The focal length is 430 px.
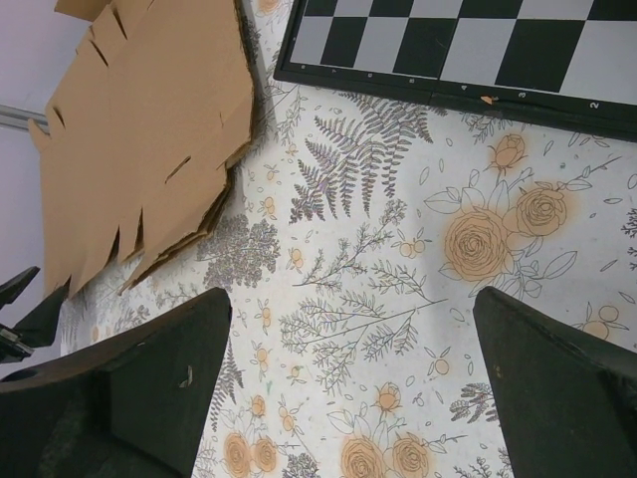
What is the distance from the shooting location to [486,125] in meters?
0.248

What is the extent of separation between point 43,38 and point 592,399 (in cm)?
87.3

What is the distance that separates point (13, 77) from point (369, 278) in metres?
0.806

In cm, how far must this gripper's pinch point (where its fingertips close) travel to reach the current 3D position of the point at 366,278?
15.6

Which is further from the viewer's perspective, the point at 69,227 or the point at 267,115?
the point at 69,227

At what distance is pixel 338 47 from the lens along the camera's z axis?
1.019ft

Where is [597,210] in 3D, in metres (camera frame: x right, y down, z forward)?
(0.140, -0.014, 0.203)

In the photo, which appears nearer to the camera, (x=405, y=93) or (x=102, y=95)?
(x=405, y=93)

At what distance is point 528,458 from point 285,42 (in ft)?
1.117

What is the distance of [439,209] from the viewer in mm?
266

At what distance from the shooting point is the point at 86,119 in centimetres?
69.6

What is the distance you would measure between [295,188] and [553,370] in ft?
0.958

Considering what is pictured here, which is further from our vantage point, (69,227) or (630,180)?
(69,227)

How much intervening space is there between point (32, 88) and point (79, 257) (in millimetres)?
379

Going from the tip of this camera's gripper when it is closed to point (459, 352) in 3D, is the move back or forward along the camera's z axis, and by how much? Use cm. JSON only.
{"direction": "forward", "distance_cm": 10.0}

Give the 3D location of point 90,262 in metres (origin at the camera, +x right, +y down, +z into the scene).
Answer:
(-0.312, 0.033, 0.616)

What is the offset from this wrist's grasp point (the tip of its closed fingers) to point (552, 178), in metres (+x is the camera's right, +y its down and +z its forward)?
(0.113, -0.052, 0.071)

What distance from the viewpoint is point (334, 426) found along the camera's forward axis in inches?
12.27

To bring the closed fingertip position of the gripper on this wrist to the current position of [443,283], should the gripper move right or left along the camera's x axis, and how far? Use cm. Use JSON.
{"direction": "right", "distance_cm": 6.5}

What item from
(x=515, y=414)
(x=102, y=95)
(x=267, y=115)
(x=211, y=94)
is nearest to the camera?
(x=515, y=414)

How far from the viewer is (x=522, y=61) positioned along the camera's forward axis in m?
0.216

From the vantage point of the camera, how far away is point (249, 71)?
38.3 centimetres

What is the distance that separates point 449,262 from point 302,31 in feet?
0.709

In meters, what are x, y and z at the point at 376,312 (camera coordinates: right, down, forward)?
(0.041, 0.050, 0.294)

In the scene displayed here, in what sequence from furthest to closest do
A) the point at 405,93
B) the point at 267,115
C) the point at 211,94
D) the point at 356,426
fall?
the point at 211,94, the point at 267,115, the point at 356,426, the point at 405,93

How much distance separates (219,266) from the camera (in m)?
0.429

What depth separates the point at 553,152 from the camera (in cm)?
22.0
